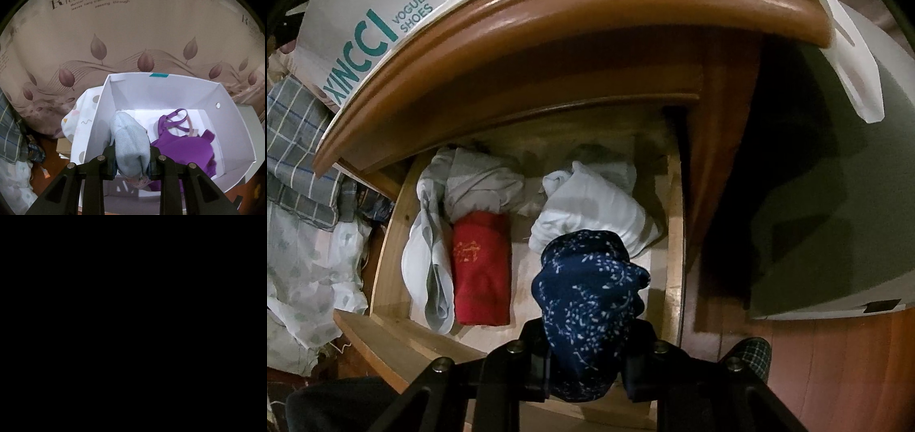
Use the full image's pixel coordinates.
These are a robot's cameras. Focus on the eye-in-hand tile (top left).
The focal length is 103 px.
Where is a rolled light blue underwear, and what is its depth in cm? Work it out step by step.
Location: (131, 145)
Edge pixels: (115, 153), (150, 145)
Size in the image = √((150 - 115)² + (153 - 145)²) = 36 px
Actual size ≈ 3.1 cm
Depth = focal length × actual size / size in the image = 103 × 3.1 / 36 = 8.9 cm
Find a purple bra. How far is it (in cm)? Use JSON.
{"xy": [184, 149], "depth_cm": 13.2}
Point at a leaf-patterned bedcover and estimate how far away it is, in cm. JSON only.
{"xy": [132, 41], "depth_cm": 25.0}
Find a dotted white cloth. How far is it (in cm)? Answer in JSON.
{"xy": [79, 119], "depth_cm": 26.9}
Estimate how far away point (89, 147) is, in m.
0.118
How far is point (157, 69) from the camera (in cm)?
32.5
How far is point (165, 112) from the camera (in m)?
0.278
